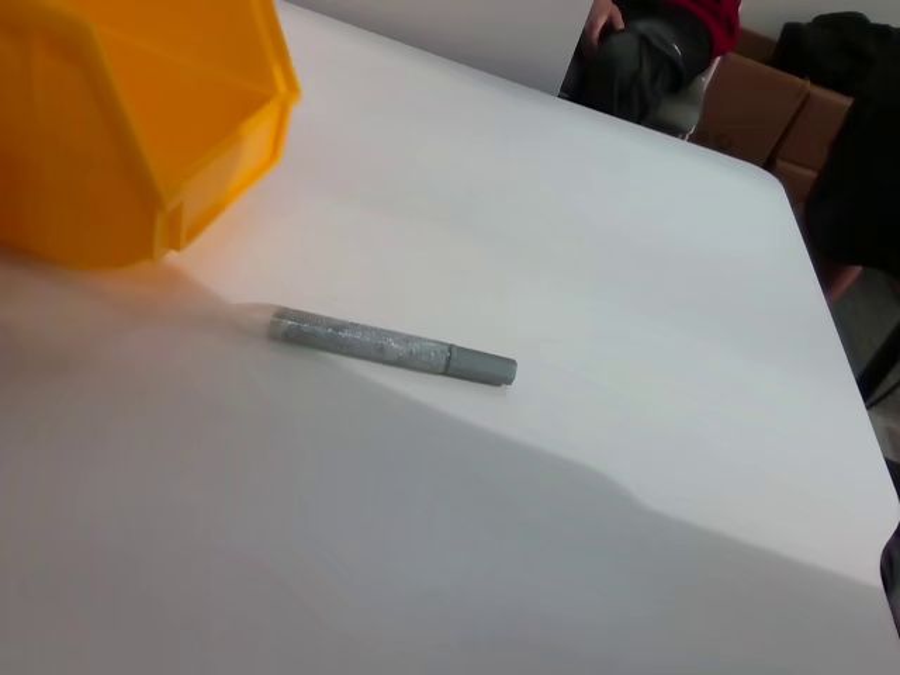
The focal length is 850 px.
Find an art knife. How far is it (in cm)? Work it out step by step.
Location: (393, 348)
Opposite edges: (269, 321), (514, 375)
Size in pixels = √((514 - 269)² + (375 - 321)²) = 251 px
True size ≈ 11.2 cm
Depth = focal length · true size / size in pixels = 850 · 11.2 / 251 = 37.9 cm
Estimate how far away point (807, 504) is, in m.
0.39
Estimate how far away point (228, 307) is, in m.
0.38
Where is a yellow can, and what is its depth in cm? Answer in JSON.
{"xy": [127, 128], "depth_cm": 31.0}
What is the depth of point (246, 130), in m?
0.39
